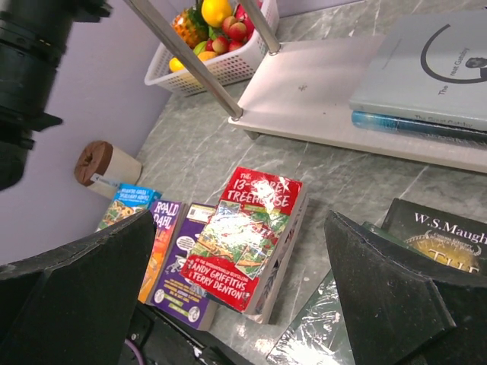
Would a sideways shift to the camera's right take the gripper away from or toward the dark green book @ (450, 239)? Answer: Toward.
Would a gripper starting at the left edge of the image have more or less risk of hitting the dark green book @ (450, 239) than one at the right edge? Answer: Less.
